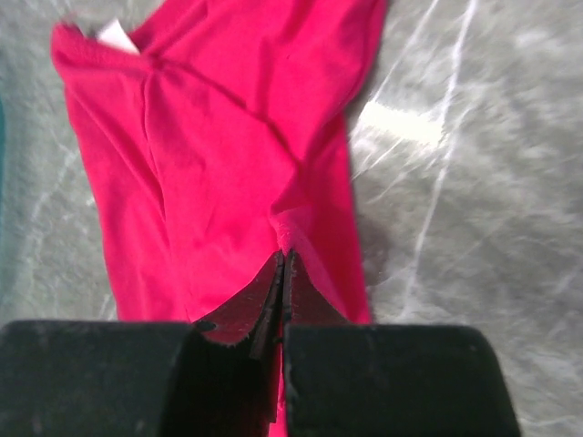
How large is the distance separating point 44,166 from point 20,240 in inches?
4.20

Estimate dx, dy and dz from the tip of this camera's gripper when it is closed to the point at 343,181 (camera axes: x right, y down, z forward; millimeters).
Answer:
(30, -38, 48)

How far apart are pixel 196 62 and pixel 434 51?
0.142 m

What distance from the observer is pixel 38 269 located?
382 millimetres

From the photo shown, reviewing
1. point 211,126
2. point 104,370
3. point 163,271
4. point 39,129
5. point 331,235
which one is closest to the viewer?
point 104,370

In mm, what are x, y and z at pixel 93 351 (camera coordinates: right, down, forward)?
(-19, 12, 32)

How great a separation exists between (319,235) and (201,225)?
0.083 meters

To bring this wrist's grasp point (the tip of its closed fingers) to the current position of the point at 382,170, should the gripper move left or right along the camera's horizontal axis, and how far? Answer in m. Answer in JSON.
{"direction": "right", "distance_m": 0.050}

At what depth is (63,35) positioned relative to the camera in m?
0.242

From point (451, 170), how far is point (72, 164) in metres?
0.319

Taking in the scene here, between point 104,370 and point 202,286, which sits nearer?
point 104,370

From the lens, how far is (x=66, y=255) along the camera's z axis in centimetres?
35.2

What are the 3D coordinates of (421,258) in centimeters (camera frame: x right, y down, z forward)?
(6.5, 2.2, 18.8)

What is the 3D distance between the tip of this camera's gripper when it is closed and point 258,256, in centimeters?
6.7

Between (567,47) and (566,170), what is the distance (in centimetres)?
5.1

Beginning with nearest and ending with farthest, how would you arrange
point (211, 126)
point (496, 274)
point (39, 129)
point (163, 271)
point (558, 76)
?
point (558, 76) < point (496, 274) < point (211, 126) < point (163, 271) < point (39, 129)

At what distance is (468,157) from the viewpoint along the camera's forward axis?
0.170 meters

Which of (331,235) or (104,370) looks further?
(331,235)

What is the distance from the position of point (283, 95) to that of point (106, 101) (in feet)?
0.430

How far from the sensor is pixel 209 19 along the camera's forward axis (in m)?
0.209

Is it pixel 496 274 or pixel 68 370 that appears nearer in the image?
pixel 68 370

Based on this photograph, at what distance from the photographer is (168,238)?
25.0 centimetres

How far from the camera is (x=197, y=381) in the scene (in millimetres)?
38

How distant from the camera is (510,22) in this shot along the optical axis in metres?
0.155

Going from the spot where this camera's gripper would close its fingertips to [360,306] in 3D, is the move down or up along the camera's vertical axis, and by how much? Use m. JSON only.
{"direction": "down", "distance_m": 0.032}

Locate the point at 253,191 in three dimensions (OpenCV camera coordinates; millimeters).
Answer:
(-27, -15, 216)

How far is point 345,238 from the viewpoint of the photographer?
20.0 cm
